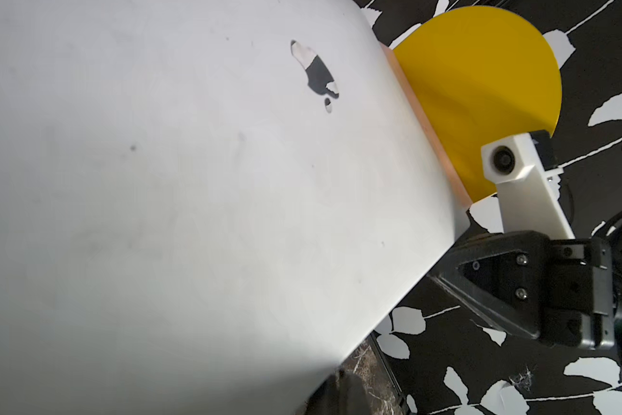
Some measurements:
For the fingers to line up with the dark apple logo @ x=322, y=85, the hand should shift 0.7 cm to the left.
From the viewpoint of this photo, the dark apple logo @ x=322, y=85 is 15.0 cm away.
